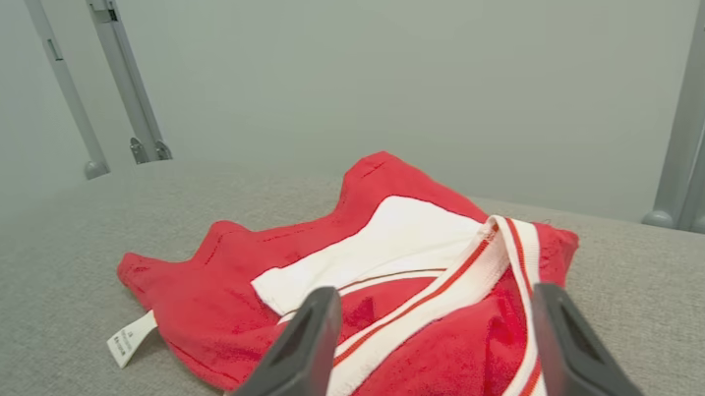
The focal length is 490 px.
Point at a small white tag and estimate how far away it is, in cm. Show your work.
Location: (125, 340)
Edges: (113, 355), (153, 315)
Size in pixels = sqrt((153 - 113)^2 + (355 - 315)^2) = 57 px
True size ≈ 3.1 cm
Distance from the camera = focal length * true size / size in pixels = 490 * 3.1 / 57 = 26.6 cm
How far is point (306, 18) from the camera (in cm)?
72.9
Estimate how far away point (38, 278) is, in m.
0.353
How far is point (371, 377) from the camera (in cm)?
19.3
